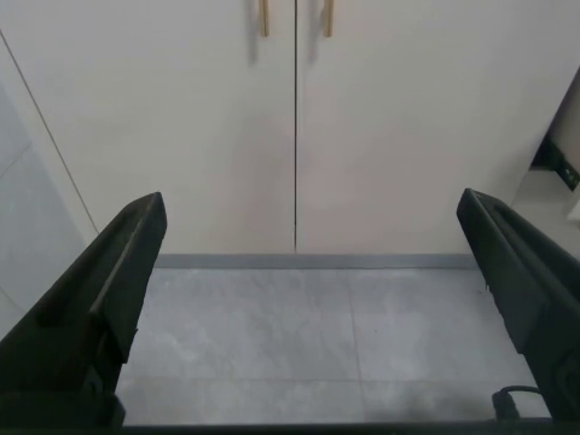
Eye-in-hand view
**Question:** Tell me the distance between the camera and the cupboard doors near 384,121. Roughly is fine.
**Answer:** 26 in.

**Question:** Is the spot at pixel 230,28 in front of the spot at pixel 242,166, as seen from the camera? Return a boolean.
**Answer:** True

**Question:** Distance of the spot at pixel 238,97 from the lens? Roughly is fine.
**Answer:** 25 in.

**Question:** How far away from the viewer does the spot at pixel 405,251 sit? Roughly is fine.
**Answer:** 35 in.

